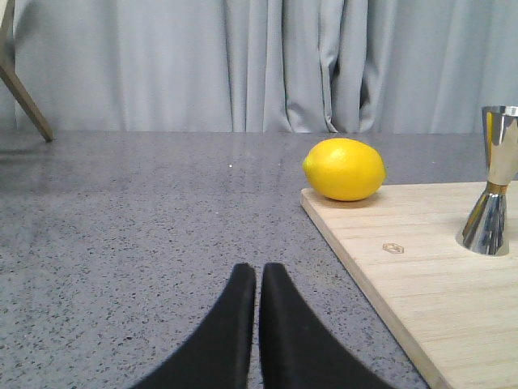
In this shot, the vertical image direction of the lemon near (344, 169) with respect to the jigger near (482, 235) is up.
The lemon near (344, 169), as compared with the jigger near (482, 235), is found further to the left in the image.
